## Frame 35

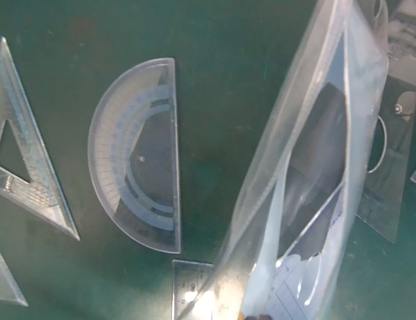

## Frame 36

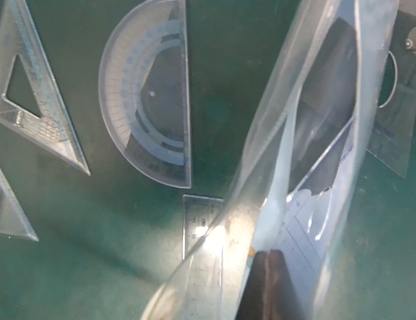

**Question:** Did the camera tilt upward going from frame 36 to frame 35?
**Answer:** yes

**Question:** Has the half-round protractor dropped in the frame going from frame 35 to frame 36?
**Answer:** no

